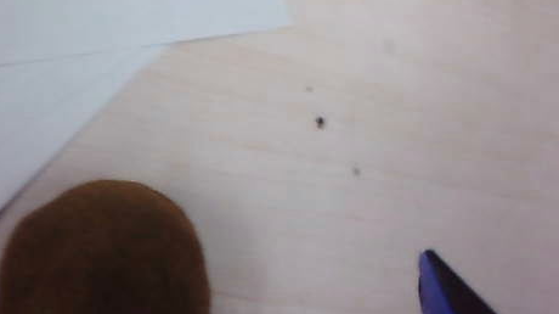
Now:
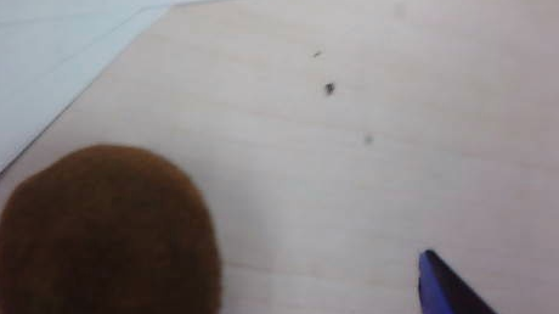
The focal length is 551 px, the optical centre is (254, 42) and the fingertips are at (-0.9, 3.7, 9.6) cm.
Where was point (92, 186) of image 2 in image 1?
[91, 220]
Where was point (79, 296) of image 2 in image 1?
out of view
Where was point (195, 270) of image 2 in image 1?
[185, 299]
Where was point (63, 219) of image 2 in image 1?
[63, 251]
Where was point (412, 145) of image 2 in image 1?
[401, 176]
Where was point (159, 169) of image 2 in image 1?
[154, 203]
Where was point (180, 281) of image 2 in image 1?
[171, 310]
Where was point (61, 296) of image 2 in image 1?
out of view
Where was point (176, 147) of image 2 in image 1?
[172, 182]
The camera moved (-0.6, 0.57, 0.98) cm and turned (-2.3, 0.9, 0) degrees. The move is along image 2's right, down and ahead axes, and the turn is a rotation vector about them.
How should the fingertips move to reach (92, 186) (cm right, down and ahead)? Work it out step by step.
Same point in image 1: (91, 220)
Lens distortion: small, but the point shifts too little to triangulate reliably
Depth by eye ≈ 13.9 cm
Right of the camera = (x - centre x) × depth / focal length = (92 - 254) × 13.9 / 551 = -4.1 cm
Down from the camera = (y - centre y) × depth / focal length = (186 - 42) × 13.9 / 551 = 3.6 cm
From the fingertips = (right, down, depth) - fingertips = (-4.1, 3.6, 13.9) - (-0.9, 3.7, 9.6) = (-3.2, -0.1, 4.3) cm
Would the fingertips close on that exact spot? no
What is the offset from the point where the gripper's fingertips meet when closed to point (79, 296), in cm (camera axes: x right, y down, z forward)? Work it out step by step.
Same point in image 1: out of view, so can't triangulate
Depth by eye ≈ 12.9 cm
Right of the camera = (x - centre x) × depth / focal length = (79 - 254) × 12.9 / 551 = -4.1 cm
Down from the camera = (y - centre y) × depth / focal length = (296 - 42) × 12.9 / 551 = 5.9 cm
From the fingertips = (right, down, depth) - fingertips = (-4.1, 5.9, 12.9) - (-0.9, 3.7, 9.6) = (-3.2, 2.2, 3.3) cm
Would the fingertips close on that exact spot? no
